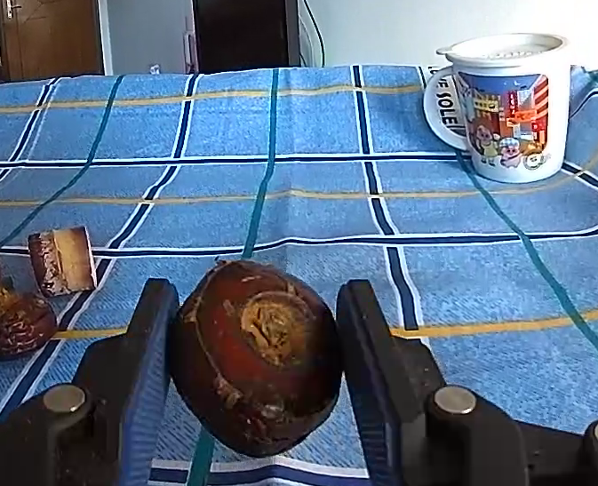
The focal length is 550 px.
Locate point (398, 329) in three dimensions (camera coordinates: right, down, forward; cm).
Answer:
(4.2, 3.7, 22.7)

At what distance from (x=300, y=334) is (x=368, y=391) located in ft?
0.071

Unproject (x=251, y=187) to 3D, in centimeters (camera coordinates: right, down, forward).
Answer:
(-3.4, -3.9, 38.3)

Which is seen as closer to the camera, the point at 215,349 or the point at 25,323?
the point at 215,349

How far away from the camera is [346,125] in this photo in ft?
1.488

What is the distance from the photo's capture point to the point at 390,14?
144.5cm

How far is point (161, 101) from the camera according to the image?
47.8cm

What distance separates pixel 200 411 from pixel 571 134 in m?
0.387

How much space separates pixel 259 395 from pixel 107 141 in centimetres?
40.4

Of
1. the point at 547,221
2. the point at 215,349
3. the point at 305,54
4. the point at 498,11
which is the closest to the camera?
the point at 215,349

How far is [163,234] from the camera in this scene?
0.317 metres

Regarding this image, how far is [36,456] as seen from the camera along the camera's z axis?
0.067 meters

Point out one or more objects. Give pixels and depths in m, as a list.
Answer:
- wrinkled dark fruit [12,324]: 0.200 m
- dark brown-red fruit [257,360]: 0.103 m

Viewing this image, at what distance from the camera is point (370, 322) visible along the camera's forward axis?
0.343ft

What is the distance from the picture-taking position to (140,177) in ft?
1.339

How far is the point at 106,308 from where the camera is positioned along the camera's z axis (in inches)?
9.66

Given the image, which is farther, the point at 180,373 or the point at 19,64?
the point at 19,64

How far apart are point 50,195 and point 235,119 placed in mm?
173
